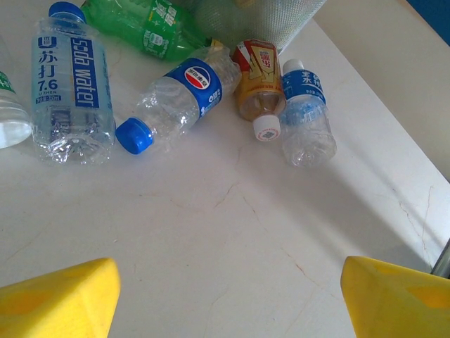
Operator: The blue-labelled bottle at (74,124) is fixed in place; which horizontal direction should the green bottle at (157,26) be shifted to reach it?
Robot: left
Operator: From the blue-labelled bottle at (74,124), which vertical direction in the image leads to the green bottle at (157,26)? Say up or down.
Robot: up
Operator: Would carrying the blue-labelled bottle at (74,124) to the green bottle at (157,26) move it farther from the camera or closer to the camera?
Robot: farther
